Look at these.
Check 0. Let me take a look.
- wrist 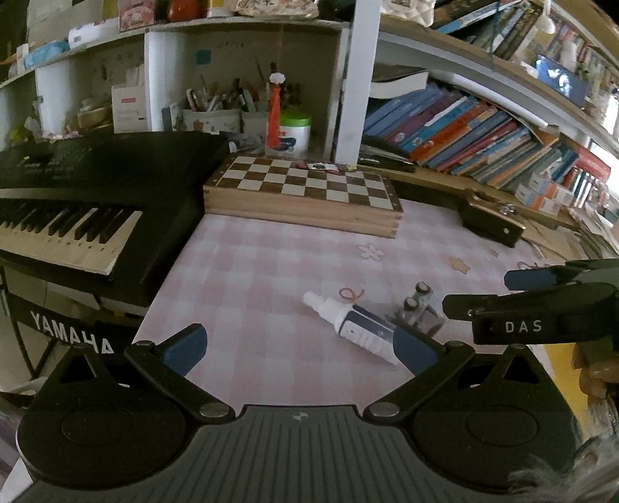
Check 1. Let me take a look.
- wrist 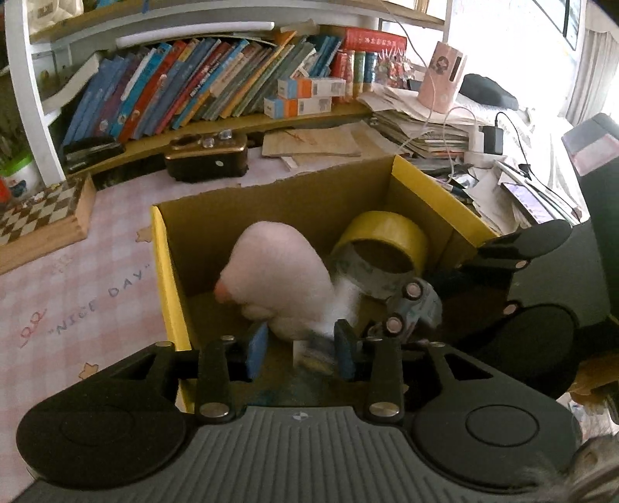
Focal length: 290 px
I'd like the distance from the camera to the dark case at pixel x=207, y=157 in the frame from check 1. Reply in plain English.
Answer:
It's 0.415 metres away.
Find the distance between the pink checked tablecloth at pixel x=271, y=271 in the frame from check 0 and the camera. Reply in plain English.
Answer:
That's 0.336 metres.
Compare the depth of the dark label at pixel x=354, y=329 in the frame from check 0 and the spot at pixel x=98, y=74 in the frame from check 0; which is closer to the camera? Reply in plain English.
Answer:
The dark label at pixel x=354, y=329 in the frame from check 0 sits closer.
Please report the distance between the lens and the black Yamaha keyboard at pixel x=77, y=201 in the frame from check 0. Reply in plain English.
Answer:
The black Yamaha keyboard at pixel x=77, y=201 in the frame from check 0 sits about 0.373 metres away.
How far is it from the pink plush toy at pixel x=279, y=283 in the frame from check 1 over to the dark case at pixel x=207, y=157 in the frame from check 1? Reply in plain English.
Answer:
It's about 0.299 metres.
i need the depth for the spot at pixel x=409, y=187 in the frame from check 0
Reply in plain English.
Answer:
0.552 metres or so.
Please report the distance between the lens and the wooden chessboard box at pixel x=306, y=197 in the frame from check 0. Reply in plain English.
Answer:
Its depth is about 0.388 metres.
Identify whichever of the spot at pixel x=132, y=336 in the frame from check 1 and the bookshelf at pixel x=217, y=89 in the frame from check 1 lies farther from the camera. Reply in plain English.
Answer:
The bookshelf at pixel x=217, y=89 in the frame from check 1 is farther.
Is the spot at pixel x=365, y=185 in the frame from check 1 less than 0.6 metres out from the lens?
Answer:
Yes
